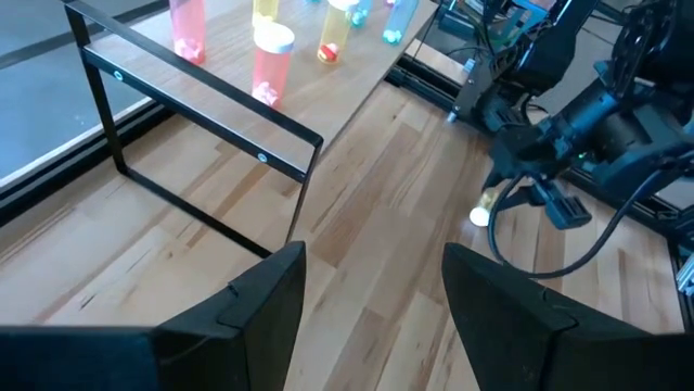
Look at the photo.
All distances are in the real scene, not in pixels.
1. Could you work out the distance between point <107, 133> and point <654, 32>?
49.8 cm
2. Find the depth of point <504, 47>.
54.1 cm
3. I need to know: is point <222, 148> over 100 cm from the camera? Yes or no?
no
